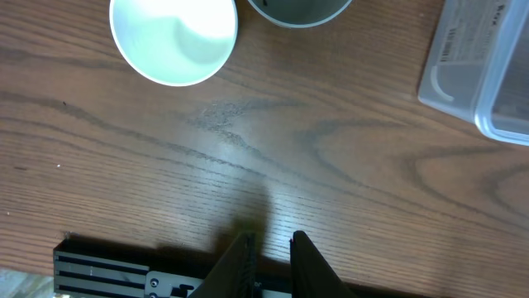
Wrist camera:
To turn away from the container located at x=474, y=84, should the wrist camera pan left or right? left
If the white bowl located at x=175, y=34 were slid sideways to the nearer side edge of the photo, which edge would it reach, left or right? left
